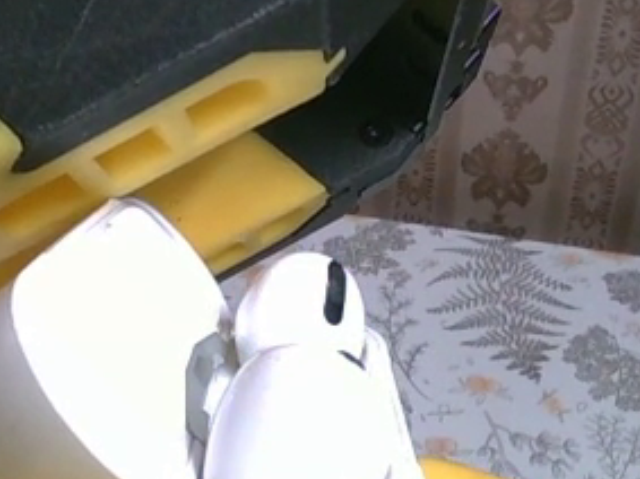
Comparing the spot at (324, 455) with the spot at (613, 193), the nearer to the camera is the spot at (324, 455).
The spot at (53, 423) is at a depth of 2 inches.
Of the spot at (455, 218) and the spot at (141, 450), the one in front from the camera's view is the spot at (141, 450).
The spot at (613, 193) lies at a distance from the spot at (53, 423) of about 27 inches.
